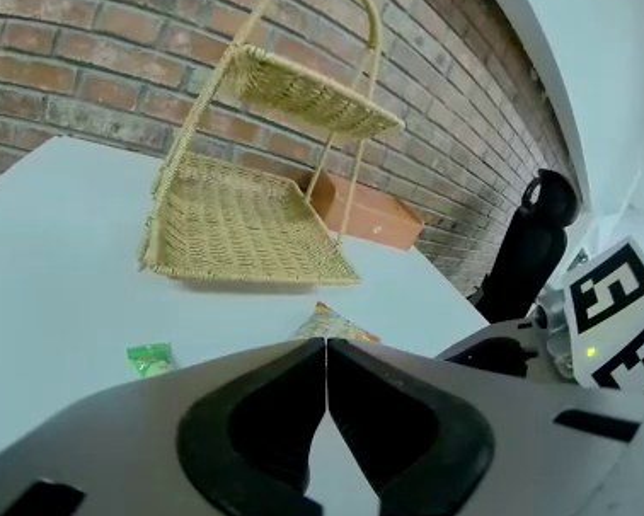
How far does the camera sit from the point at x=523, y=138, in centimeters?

81.2 cm

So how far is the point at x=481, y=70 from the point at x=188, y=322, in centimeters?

87.9 cm

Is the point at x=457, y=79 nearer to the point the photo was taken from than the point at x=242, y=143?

no

